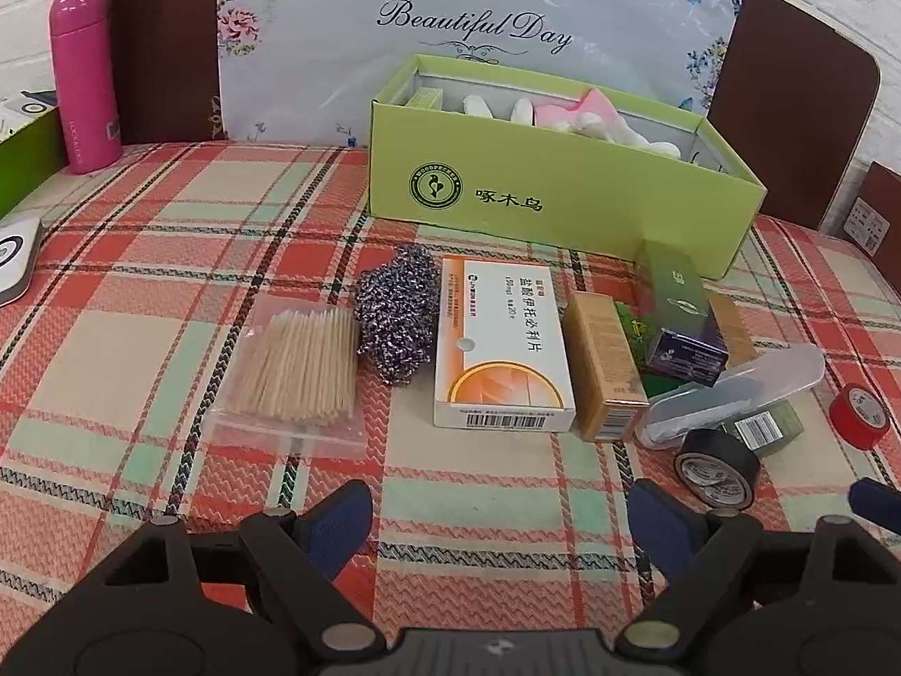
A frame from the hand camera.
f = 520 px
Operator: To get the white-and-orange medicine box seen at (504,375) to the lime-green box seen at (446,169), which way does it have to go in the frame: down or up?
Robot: Up.
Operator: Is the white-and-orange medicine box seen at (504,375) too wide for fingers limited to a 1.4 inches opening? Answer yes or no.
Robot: Yes.
